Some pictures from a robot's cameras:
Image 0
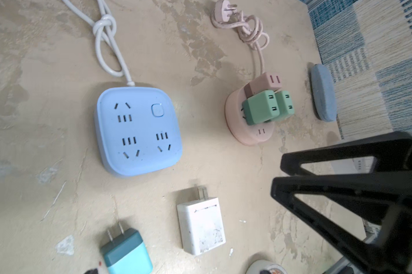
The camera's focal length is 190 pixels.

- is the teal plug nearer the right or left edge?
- Left.
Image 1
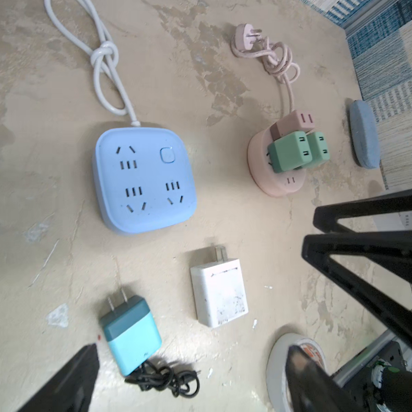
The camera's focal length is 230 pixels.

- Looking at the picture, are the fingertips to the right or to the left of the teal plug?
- Right.
